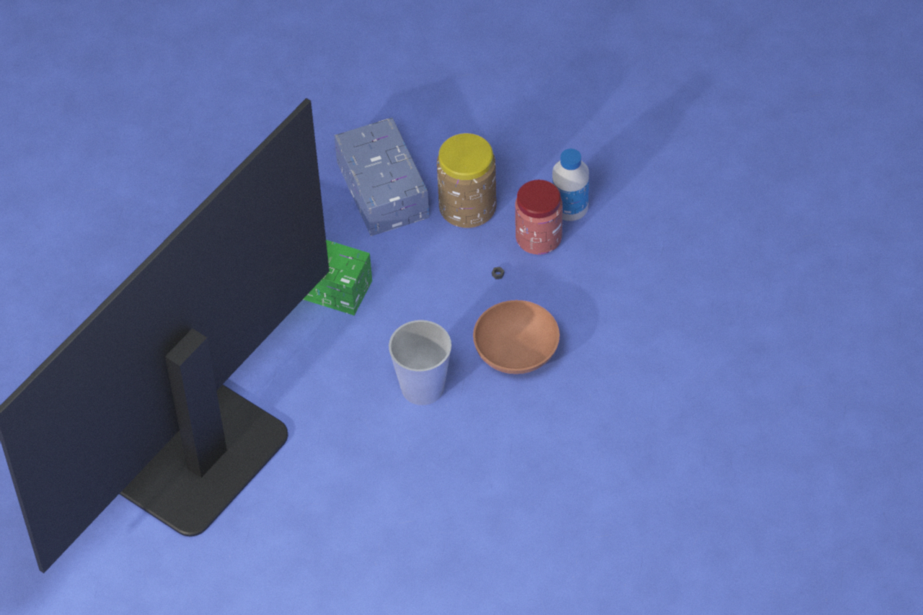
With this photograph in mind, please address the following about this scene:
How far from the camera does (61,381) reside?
326.5cm

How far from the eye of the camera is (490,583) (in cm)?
357.1

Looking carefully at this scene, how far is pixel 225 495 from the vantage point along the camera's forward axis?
143.70 inches

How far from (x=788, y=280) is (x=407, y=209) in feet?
1.831

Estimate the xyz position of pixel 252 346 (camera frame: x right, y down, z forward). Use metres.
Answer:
(-0.285, 0.054, 3.661)

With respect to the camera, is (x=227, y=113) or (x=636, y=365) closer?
(x=636, y=365)

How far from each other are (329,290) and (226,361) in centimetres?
24.8

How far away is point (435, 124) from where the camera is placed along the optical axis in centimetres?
403.5

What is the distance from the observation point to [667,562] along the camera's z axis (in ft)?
11.756

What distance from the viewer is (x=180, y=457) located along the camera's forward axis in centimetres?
368.7

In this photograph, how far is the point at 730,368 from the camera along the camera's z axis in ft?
12.348

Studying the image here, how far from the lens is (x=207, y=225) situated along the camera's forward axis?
3382 mm

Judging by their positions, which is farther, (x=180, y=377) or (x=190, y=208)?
(x=190, y=208)

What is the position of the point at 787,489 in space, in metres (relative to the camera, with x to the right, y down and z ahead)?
(0.442, 0.247, 3.645)

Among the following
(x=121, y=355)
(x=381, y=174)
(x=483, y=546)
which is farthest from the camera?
(x=381, y=174)

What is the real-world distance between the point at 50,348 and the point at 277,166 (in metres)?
0.547

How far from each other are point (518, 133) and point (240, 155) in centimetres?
41.6
